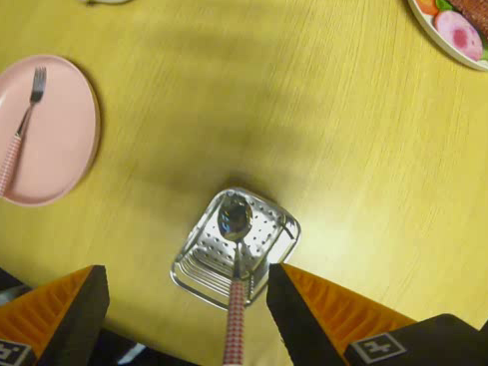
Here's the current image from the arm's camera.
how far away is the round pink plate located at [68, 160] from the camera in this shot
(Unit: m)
0.347
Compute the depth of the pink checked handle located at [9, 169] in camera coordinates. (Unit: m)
0.334
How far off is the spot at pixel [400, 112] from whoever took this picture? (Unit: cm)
32.9
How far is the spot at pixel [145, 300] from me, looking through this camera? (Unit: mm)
349
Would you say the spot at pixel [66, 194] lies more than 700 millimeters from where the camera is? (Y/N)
N
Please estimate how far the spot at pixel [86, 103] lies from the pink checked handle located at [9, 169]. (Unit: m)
0.143
